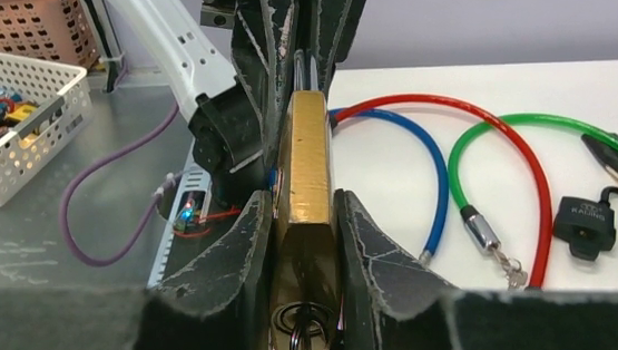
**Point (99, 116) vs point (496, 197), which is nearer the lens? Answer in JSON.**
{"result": "point (496, 197)"}

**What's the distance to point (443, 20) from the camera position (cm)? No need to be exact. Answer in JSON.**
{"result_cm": 75}

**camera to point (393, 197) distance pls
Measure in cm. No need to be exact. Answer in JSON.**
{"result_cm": 57}

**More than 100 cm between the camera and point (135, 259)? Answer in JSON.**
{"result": false}

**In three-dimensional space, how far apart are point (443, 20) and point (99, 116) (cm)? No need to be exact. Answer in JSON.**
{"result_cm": 56}

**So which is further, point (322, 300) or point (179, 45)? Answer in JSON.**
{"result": "point (179, 45)"}

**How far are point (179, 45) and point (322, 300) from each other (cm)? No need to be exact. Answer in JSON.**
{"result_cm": 42}

